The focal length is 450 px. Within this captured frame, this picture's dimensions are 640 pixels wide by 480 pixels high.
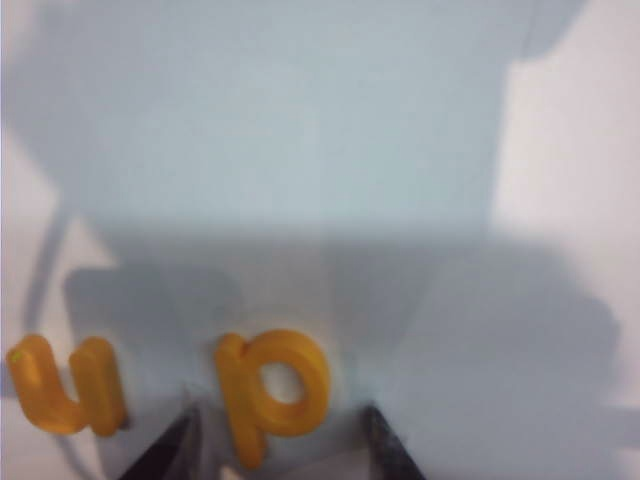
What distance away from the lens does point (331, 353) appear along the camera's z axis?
9.4 centimetres

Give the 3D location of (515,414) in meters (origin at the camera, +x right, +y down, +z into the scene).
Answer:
(0.040, 0.037, 0.095)

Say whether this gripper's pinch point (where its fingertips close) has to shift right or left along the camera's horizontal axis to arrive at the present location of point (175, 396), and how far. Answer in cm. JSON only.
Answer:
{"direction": "left", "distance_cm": 2.5}

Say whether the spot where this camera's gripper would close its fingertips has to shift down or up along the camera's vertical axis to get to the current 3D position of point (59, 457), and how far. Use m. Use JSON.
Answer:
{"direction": "down", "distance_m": 0.017}

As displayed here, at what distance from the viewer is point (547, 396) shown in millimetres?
93

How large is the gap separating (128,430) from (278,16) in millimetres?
96

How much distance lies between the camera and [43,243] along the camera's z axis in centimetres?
9.2

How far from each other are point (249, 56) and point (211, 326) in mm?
53

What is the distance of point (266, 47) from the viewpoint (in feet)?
0.245

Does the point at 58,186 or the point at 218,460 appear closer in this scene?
the point at 58,186

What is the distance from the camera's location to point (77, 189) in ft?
0.285

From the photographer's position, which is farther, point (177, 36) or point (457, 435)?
point (457, 435)

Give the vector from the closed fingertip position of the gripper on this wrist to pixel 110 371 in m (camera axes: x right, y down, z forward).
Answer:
(-0.038, -0.008, 0.004)

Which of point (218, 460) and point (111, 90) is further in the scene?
point (218, 460)

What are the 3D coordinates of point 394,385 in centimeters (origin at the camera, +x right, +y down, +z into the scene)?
(1.4, 3.1, 9.6)

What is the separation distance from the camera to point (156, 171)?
84 mm

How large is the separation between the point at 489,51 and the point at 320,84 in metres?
0.027

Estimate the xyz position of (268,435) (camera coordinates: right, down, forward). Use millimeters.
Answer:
(-13, 45, 103)

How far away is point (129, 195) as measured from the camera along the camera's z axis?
0.086 metres

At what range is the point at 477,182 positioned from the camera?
79 mm

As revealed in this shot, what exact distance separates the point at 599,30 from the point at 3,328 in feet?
0.419

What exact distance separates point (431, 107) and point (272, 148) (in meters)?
0.028

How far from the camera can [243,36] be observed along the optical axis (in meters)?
0.074

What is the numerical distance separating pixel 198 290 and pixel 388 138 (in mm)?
48

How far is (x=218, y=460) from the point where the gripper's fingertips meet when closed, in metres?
0.026
